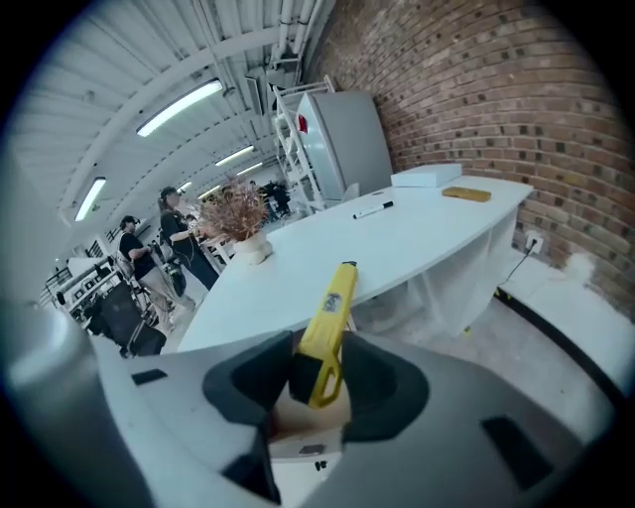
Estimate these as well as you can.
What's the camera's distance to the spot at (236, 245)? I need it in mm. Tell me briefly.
The estimated depth of the spot at (236, 245) from the camera is 401 mm.
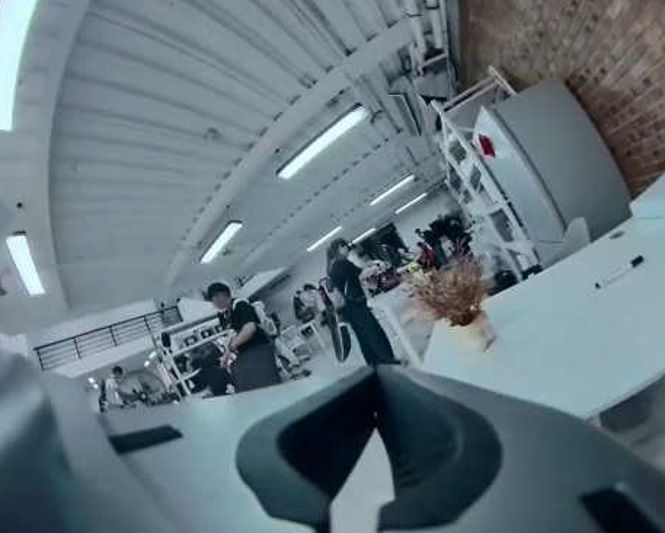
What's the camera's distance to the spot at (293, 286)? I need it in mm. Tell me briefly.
The estimated depth of the spot at (293, 286) from the camera is 4867 mm.
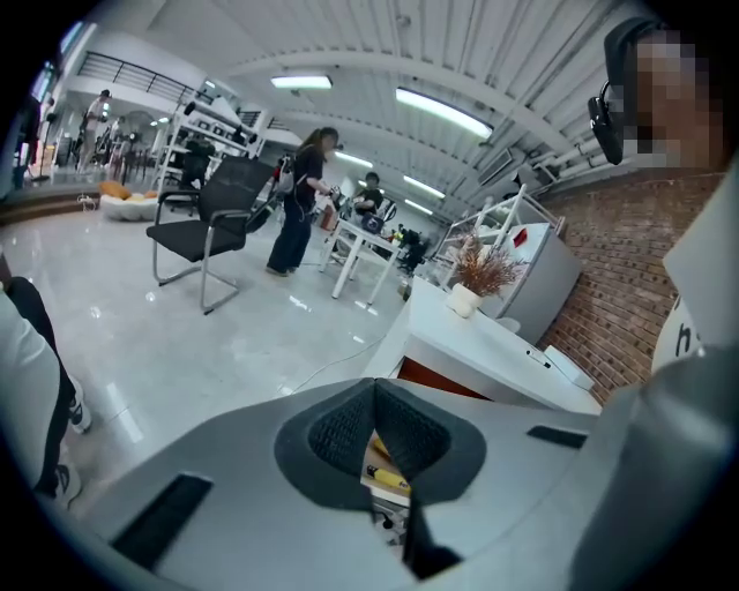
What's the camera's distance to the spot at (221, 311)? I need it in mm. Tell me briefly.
The estimated depth of the spot at (221, 311) from the camera is 959 mm.
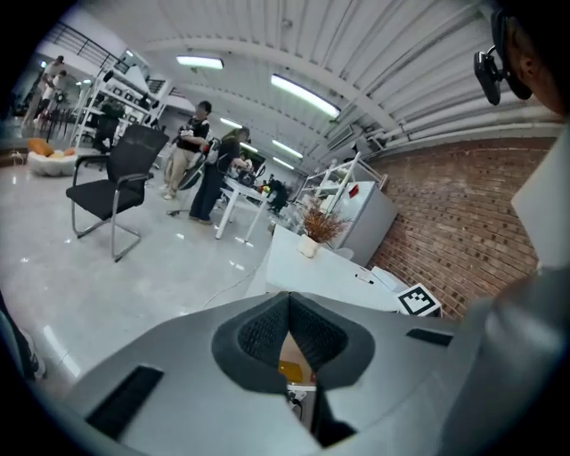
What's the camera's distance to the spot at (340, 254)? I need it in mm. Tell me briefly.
The estimated depth of the spot at (340, 254) from the camera is 1255 mm.
